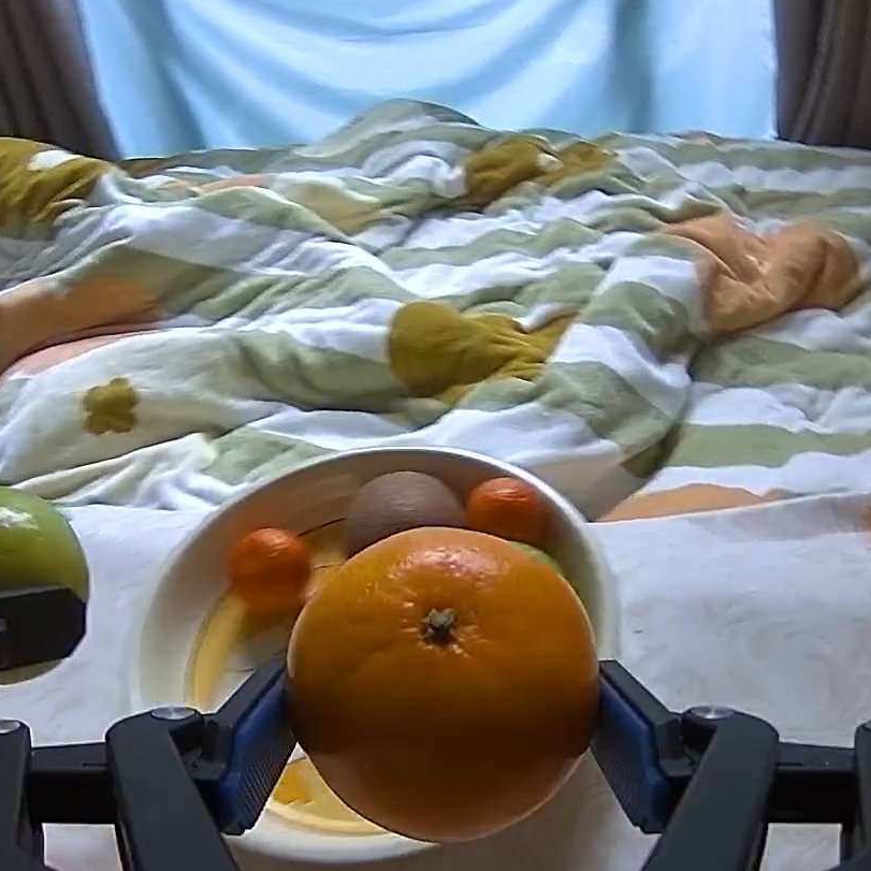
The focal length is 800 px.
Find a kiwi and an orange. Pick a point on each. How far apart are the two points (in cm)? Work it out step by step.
Kiwi: at (398, 501), depth ≈ 32.9 cm
Orange: at (439, 661), depth ≈ 11.0 cm
Offset in the image plane ≈ 2.4 cm
Depth offset = 32.9 - 11.0 = 21.9 cm
Distance = √(offset in the image plane² + depth offset²) = √(2.4² + 21.9²) = 22.0 cm
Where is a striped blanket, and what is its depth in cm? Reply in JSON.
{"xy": [171, 331], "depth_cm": 80.9}
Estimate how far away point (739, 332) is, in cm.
75.3
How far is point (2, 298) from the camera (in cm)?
88.2
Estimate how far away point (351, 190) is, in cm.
101.4
